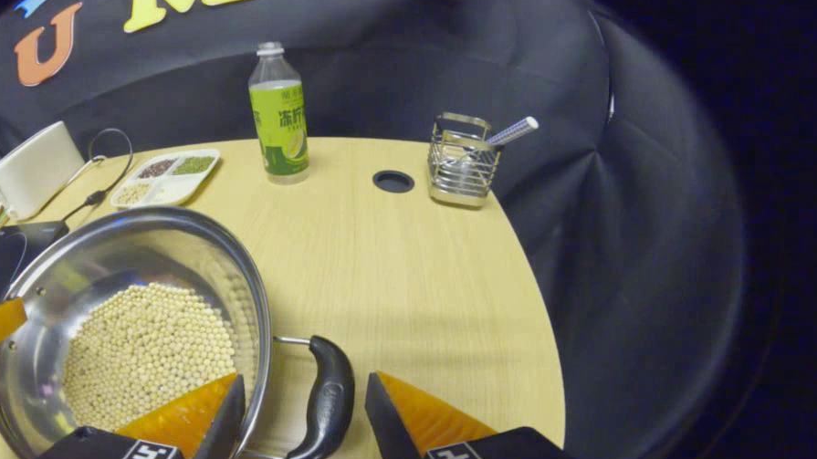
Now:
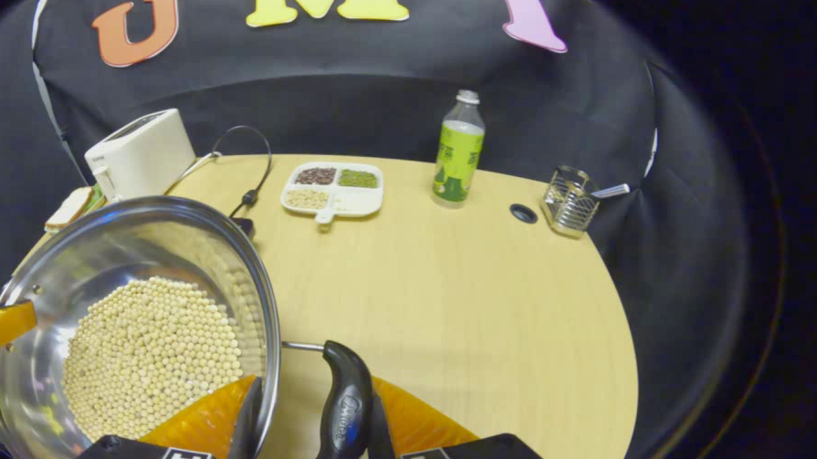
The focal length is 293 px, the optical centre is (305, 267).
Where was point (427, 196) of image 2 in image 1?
[264, 173]
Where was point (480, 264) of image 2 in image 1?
[285, 249]
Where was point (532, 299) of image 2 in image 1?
[350, 297]
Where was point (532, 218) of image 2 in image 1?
[407, 186]
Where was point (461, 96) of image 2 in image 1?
[261, 49]
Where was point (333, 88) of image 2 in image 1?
[200, 76]
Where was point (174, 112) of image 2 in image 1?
[59, 124]
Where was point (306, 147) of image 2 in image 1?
[185, 139]
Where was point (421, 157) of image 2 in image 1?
hidden
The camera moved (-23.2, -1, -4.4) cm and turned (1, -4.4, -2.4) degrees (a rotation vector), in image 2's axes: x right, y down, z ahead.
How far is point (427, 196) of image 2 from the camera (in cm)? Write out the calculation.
Same point in image 1: (264, 173)
Lens distortion: too large to triangulate
Estimated depth ≈ 46.1 cm
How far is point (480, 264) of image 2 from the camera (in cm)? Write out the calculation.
Same point in image 1: (285, 249)
Lens distortion: too large to triangulate
Estimated depth ≈ 34.6 cm
